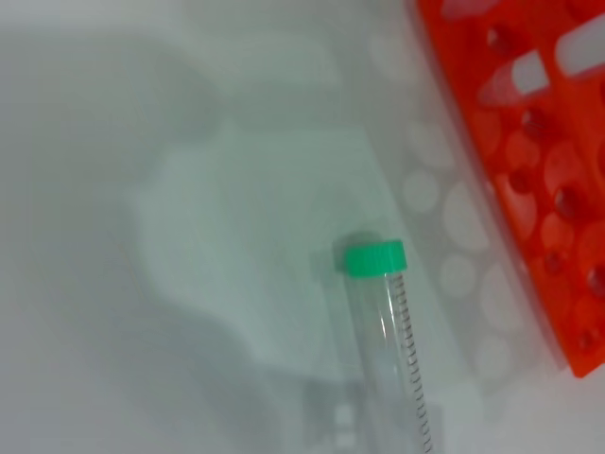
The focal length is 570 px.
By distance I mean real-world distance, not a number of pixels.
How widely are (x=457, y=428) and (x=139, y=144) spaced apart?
16.0 cm

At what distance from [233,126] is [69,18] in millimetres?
62

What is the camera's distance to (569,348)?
24.0cm

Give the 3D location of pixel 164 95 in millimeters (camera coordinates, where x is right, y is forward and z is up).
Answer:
(-44, 195, 45)

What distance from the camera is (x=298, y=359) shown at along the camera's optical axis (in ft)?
0.671

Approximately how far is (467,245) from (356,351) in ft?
0.210

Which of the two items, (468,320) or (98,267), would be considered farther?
(468,320)

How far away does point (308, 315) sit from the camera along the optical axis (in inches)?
8.16

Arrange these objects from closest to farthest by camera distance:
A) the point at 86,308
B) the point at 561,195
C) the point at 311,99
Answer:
the point at 86,308 < the point at 311,99 < the point at 561,195

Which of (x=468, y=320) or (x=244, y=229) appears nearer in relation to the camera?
(x=244, y=229)

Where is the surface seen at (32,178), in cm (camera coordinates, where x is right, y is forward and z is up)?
(-8.1, 17.9, 1.6)

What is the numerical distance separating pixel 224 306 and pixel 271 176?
4.9cm

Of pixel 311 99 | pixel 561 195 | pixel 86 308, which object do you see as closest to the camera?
pixel 86 308

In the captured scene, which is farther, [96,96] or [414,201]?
[414,201]

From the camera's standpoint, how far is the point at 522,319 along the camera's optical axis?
24.1 centimetres

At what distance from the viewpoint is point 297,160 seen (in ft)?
0.689

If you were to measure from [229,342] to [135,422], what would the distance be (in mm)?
38

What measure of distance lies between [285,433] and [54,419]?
0.074 metres

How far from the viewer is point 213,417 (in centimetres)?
19.2

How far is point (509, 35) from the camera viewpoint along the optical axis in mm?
214

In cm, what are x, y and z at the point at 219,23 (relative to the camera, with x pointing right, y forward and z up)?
(-2.7, 20.2, 7.2)

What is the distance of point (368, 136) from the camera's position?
0.724 feet

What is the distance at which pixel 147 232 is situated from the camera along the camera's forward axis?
0.190 meters
